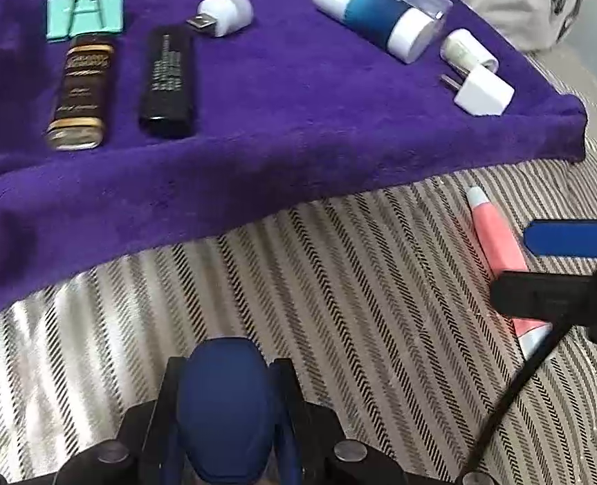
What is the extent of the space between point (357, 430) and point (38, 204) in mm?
121

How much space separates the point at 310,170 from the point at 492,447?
0.407ft

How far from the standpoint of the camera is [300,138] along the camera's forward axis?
139 millimetres

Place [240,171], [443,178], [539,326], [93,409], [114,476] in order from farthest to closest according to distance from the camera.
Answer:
1. [443,178]
2. [539,326]
3. [240,171]
4. [93,409]
5. [114,476]

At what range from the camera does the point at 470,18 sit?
0.28m

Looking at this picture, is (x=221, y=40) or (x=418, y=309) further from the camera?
(x=221, y=40)

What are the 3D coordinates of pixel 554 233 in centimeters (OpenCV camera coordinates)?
(13.0, -0.6, 18.7)

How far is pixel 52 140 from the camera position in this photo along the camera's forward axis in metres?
0.14

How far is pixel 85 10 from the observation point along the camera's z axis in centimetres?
18.4

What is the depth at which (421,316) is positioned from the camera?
158 mm

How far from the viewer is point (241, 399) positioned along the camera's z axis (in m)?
0.09

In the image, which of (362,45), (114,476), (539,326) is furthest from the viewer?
(362,45)

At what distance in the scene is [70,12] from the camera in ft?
0.59

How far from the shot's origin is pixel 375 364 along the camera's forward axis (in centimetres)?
14.2

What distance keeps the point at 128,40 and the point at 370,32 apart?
0.15m

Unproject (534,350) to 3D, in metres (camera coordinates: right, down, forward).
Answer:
(0.101, 0.043, 0.155)

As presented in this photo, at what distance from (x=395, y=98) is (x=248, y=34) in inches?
3.59

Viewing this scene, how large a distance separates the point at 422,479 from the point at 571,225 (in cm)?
16.2

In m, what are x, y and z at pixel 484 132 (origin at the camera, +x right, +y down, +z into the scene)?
(0.088, -0.051, 0.181)

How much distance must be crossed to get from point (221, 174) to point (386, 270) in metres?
0.07

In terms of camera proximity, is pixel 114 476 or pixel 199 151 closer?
pixel 114 476

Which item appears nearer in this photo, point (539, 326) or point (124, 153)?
point (124, 153)

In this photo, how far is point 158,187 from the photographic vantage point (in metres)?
0.12
